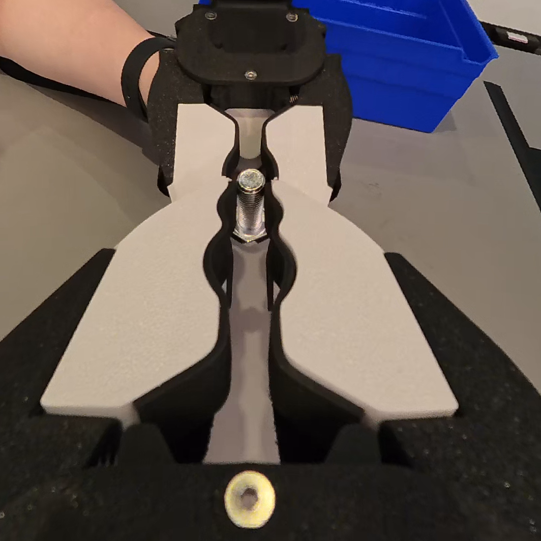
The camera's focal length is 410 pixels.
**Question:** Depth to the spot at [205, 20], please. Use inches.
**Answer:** 7

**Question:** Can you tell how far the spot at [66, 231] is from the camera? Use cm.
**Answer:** 29

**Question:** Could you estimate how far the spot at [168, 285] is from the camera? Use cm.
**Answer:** 8

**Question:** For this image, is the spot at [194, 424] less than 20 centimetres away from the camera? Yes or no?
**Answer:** yes

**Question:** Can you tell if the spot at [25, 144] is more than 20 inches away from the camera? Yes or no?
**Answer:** no

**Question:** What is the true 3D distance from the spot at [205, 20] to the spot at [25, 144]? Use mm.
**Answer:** 228

